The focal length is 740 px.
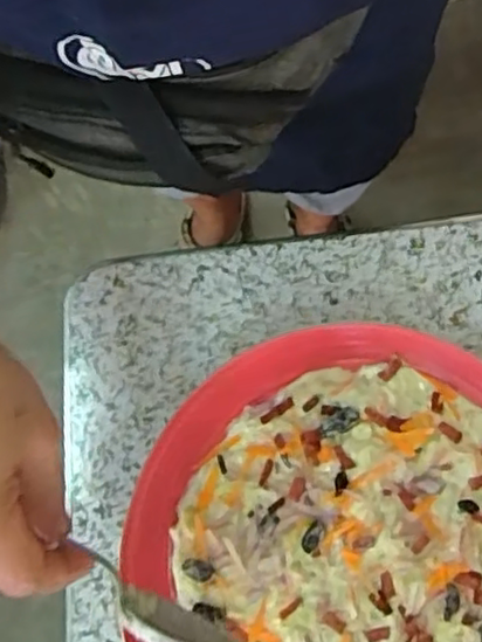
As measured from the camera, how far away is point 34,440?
34.1cm

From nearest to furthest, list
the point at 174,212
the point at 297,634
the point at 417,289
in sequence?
the point at 297,634
the point at 417,289
the point at 174,212

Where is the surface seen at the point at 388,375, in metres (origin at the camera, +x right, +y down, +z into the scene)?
(0.092, 0.033, 0.459)

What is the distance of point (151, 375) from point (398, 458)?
0.548 ft

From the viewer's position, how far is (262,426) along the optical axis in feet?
1.530

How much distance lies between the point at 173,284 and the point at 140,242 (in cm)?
75.4

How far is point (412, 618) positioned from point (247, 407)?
0.147 m

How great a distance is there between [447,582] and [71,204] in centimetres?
99.2

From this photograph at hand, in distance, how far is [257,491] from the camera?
45.7cm

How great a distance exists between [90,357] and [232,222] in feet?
2.309

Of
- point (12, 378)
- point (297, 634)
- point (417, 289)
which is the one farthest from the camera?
point (417, 289)

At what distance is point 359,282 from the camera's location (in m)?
0.490

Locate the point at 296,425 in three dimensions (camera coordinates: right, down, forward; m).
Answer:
(0.034, 0.060, 0.457)

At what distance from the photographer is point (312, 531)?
441 millimetres

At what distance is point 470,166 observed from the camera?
1115mm

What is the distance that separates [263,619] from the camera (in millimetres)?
444

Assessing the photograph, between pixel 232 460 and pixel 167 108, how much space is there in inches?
8.38

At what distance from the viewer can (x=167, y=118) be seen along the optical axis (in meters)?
0.384

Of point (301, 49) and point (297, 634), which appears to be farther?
point (297, 634)

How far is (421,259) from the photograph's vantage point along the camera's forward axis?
487mm

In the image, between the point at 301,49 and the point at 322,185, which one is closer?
the point at 301,49

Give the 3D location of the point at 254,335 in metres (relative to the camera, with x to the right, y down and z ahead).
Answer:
(0.010, 0.008, 0.497)

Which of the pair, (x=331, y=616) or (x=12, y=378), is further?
(x=331, y=616)
